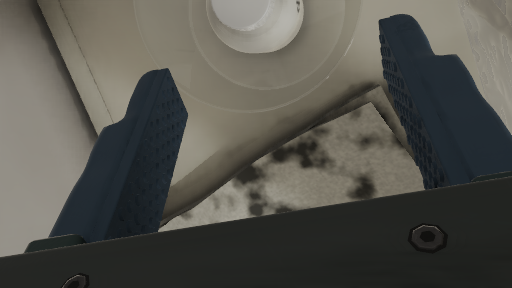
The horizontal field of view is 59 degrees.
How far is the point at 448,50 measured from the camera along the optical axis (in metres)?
0.296

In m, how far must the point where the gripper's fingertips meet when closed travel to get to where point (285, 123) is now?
0.172

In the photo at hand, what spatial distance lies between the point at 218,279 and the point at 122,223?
0.048m

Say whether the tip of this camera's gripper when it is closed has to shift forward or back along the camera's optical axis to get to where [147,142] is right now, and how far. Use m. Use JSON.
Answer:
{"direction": "back", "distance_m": 0.029}

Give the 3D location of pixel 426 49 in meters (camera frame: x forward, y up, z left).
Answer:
(0.118, 0.024, -0.044)

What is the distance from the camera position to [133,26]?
12.79 inches

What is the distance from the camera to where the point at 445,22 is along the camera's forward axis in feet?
0.963

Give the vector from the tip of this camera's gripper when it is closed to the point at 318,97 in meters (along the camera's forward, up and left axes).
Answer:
(0.164, 0.008, -0.037)

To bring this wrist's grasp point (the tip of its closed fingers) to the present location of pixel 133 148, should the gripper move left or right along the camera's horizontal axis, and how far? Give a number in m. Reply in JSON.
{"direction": "left", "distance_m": 0.038}

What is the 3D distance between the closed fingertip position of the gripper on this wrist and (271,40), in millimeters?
103

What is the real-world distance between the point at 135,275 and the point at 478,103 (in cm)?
7.6

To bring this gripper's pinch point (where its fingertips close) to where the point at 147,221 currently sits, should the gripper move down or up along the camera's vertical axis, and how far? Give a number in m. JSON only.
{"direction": "down", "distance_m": 0.044}

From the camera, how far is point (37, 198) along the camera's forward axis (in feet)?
0.891

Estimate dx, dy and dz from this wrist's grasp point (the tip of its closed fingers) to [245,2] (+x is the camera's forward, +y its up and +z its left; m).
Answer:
(0.068, 0.043, 0.012)

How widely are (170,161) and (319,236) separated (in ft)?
0.264

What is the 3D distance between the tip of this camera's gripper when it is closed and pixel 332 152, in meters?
0.158

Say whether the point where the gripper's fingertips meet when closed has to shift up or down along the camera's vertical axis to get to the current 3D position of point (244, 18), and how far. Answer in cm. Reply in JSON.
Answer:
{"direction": "up", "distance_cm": 3.6}

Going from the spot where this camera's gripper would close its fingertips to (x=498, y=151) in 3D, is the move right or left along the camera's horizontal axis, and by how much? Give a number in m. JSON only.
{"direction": "right", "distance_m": 0.038}

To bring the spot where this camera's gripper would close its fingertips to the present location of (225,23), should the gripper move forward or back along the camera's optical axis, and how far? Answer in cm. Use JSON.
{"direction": "forward", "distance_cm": 7.1}

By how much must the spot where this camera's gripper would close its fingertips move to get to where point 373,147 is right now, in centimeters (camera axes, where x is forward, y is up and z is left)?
(14.5, -2.7, -6.9)
